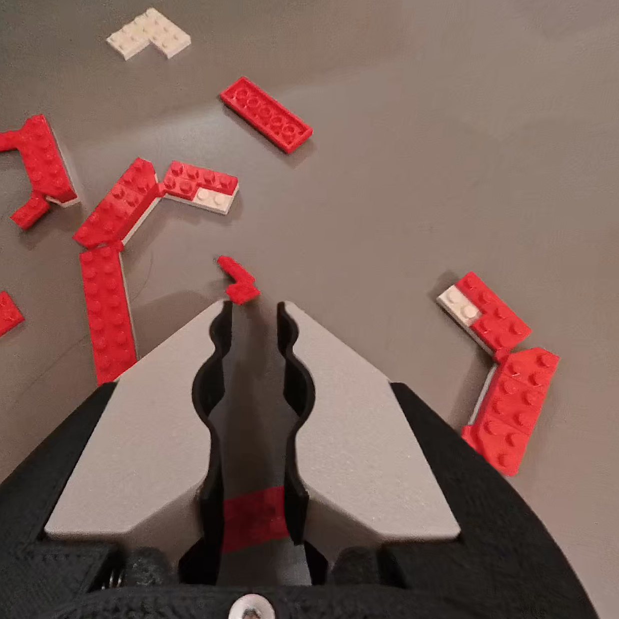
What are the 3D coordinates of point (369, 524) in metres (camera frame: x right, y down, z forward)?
(0.009, 0.035, 0.064)

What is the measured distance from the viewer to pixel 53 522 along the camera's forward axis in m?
0.06

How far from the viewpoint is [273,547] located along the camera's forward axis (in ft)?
0.44

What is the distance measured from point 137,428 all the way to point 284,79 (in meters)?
0.20

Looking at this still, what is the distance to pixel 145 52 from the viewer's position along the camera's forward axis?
21.5 cm

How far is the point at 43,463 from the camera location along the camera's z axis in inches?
2.64

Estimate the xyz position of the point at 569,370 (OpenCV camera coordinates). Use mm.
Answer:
(96, 25, 167)

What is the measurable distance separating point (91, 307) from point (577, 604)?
162 millimetres

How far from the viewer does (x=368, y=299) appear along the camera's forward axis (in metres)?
0.17

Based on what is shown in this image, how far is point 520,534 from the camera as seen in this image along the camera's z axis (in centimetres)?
6.6

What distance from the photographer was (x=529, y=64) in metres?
0.23

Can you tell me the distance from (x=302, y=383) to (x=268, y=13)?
0.22m

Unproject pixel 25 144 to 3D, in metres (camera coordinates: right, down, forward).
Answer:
(-0.133, -0.076, 0.177)

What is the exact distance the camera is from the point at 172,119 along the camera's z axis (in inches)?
7.88

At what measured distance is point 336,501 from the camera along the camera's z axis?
0.07 m
